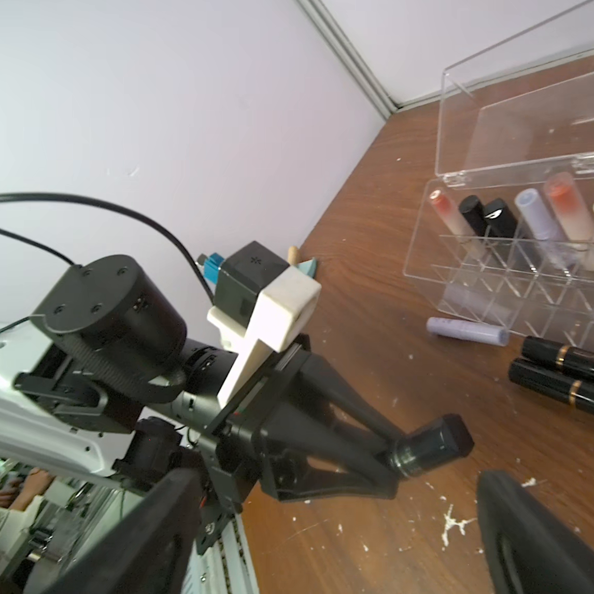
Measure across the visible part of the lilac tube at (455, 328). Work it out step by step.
Real size ≈ 8.2 cm
Edges: (426, 324), (509, 337)
Size in the image = √((509 − 426)² + (337 − 324)²) = 84 px
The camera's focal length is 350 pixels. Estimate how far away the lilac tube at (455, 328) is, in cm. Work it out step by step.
Distance = focal length × real size / size in the image = 350 × 8.2 / 84 = 34.2 cm
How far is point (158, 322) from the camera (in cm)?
21.8
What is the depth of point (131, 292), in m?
0.203
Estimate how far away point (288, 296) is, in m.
0.174
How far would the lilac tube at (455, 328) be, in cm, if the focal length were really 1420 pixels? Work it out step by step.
Distance = focal length × real size / size in the image = 1420 × 8.2 / 84 = 138.6 cm
